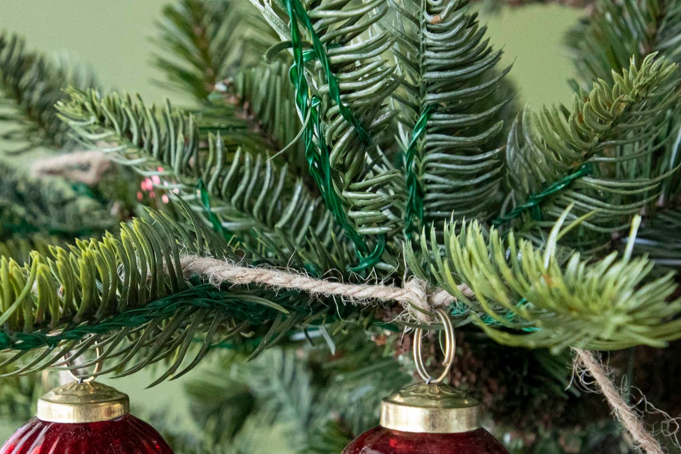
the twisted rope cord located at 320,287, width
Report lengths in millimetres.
around 4 mm
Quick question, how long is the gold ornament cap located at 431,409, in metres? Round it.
around 0.02 m
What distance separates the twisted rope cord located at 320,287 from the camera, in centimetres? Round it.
around 31 cm
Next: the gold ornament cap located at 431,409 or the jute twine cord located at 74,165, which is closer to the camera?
the gold ornament cap
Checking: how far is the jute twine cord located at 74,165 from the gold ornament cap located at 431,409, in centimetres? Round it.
around 18 cm
